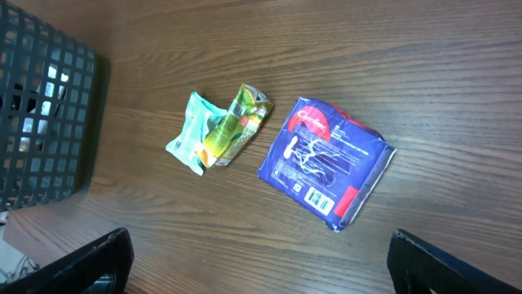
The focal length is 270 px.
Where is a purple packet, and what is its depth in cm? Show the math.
Position in the image: (329, 158)
Opposite edges: (279, 134), (370, 191)
Apparent size = sqrt((370 - 279)**2 + (191 - 134)**2) = 107 px
Real size ~ 12.9 cm
Depth = focal length * real size / apparent size = 270 * 12.9 / 107 = 32.6 cm
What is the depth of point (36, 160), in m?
0.50
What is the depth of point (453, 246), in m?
0.29
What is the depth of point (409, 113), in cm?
32.8
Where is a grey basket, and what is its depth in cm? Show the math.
Position in the image: (53, 70)
Opposite edges: (54, 27), (54, 200)
Apparent size = 200 - 27 = 173 px
Real size ~ 34.1 cm
Depth = focal length * real size / apparent size = 270 * 34.1 / 173 = 53.2 cm
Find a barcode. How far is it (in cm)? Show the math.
Position in the image: (316, 198)
Opposite edges: (307, 193), (330, 208)
Apparent size = sqrt((330 - 307)**2 + (208 - 193)**2) = 27 px
Real size ~ 3.1 cm
Depth = focal length * real size / apparent size = 270 * 3.1 / 27 = 31.0 cm
